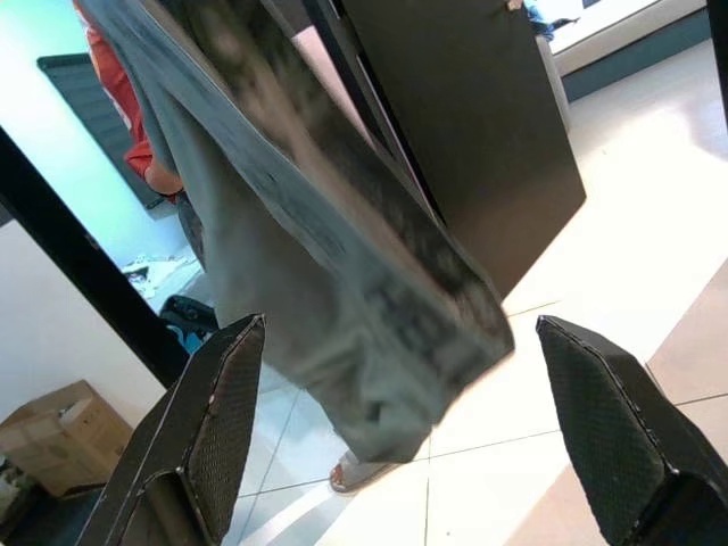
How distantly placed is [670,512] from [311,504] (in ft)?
4.030

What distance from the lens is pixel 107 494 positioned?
66 mm

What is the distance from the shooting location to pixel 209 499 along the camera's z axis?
73 mm

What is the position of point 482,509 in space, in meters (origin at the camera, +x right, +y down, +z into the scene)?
(0.239, 0.496, 0.925)

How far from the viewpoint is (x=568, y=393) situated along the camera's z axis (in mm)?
99

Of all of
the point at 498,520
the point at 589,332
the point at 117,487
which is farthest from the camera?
the point at 498,520

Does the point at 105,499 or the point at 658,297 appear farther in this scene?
the point at 658,297

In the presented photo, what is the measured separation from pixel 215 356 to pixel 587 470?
7.6 cm

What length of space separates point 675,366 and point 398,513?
0.669 meters

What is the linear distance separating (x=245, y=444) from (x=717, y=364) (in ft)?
3.668

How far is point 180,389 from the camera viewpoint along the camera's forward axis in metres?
0.082

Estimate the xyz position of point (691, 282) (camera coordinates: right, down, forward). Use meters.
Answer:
(0.790, 0.044, 1.107)

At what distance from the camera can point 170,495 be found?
2.63 inches

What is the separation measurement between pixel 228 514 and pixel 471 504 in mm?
996

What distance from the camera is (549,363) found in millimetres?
111

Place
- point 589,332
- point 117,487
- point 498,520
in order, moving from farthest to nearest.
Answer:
point 498,520
point 589,332
point 117,487

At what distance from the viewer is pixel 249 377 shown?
0.097 meters

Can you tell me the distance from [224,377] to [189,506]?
0.022 m

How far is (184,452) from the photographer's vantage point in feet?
0.225

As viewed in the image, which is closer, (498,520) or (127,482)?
(127,482)

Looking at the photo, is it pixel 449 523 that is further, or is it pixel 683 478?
pixel 449 523

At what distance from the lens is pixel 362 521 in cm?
103.8

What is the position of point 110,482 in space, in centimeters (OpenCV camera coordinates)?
(-3.7, 3.1, 6.6)
